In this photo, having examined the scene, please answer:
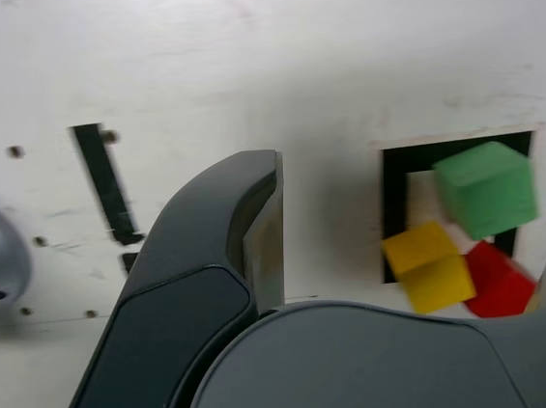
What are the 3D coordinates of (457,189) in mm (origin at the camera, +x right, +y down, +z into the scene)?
(105, -8, 214)

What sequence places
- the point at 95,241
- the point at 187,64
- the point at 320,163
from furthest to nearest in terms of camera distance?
the point at 95,241, the point at 320,163, the point at 187,64

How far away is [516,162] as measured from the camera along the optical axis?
208mm

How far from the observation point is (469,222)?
220mm

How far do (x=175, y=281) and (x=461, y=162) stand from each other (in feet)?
0.69

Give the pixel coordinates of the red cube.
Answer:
(496, 281)

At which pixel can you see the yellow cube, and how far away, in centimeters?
[428, 268], 23.5 centimeters

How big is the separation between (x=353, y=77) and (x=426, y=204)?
0.333 ft

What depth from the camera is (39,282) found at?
27.9cm

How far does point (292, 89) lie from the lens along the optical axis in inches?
8.83

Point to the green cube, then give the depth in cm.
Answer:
(486, 187), 21.1 cm

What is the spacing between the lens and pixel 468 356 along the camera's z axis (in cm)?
5.5

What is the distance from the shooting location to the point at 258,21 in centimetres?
20.8

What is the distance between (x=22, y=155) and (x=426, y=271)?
0.27 meters

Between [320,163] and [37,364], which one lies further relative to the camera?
[37,364]

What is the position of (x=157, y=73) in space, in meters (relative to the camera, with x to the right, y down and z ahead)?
(-0.068, -0.076, 0.219)

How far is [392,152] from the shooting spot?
0.24 m

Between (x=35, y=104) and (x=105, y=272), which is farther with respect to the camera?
(x=105, y=272)

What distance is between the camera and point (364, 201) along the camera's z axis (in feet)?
0.84

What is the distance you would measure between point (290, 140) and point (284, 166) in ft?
0.06
